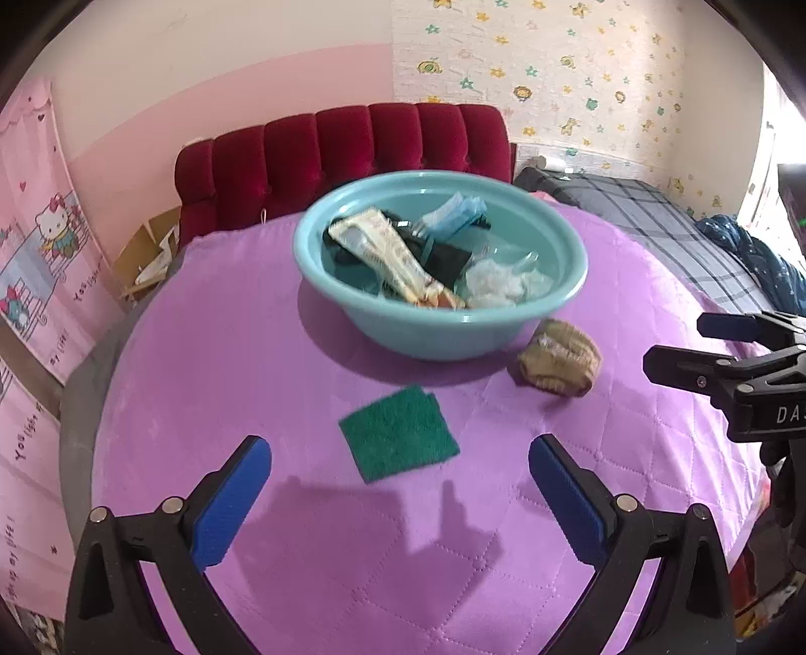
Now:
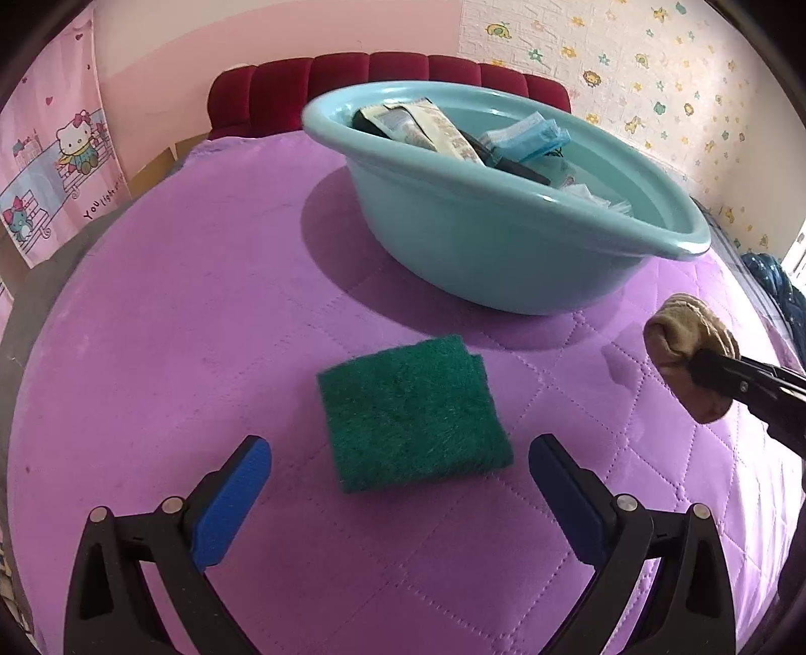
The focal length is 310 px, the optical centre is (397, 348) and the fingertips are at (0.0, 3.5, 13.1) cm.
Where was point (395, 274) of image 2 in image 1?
[372, 346]
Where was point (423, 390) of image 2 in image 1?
[400, 420]
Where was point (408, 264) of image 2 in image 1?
[378, 341]
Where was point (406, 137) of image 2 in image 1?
[364, 253]
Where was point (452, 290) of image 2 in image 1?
[410, 354]
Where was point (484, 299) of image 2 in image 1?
[430, 358]
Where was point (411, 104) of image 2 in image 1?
[362, 217]
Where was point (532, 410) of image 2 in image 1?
[471, 421]
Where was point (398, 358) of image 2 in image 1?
[383, 404]
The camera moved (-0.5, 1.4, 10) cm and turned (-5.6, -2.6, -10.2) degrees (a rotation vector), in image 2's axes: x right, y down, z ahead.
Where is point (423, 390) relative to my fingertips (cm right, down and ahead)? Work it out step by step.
Same point in image 1: (400, 420)
Lens distortion: too large to triangulate
Estimated depth ~ 13.1 cm
Right of the camera = (x - centre x) * depth / focal length = (423 - 397) * 13.1 / 310 = 1.1 cm
Down from the camera = (y - centre y) * depth / focal length = (390 - 348) * 13.1 / 310 = 1.8 cm
Offset = (right, down, depth) - fingertips = (1.1, 1.8, 13.1) - (0.0, 3.5, 13.1) = (1.1, -1.7, 0.0) cm
Between the fingers? maybe
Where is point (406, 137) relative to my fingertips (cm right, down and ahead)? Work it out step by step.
Same point in image 1: (364, 253)
Lens distortion: too large to triangulate
Estimated depth ~ 15.5 cm
Right of the camera ~ 0.6 cm
Down from the camera ~ -12.7 cm
Offset = (right, down, depth) - fingertips = (0.6, -12.7, 15.5) - (0.0, 3.5, 13.1) = (0.6, -16.2, 2.4) cm
Between the fingers? no
